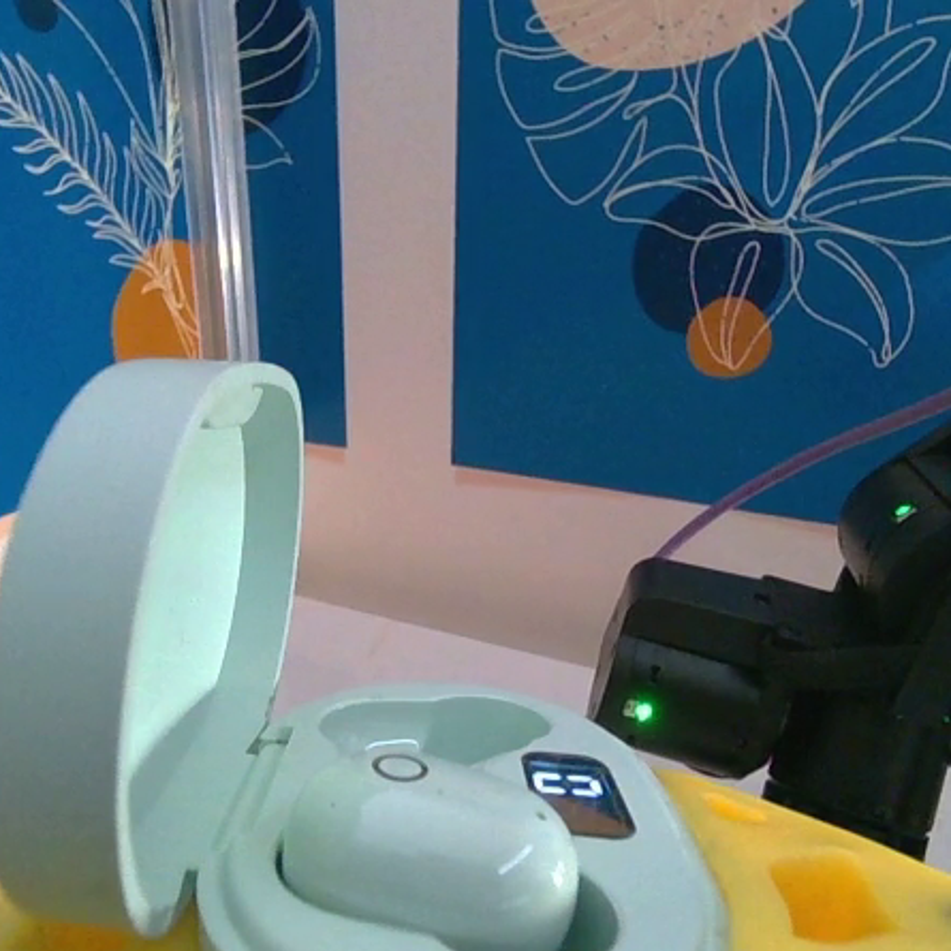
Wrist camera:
(1) Which horizontal direction does the lid take toward the display in this image, right or left?
Solution: right
(2) What depth direction, closer to the camera or farther from it, takes the display to the lid?
Solution: closer
(3) To bring the seated earbud to the display, is the motion to the right or to the left in the image?
Solution: right
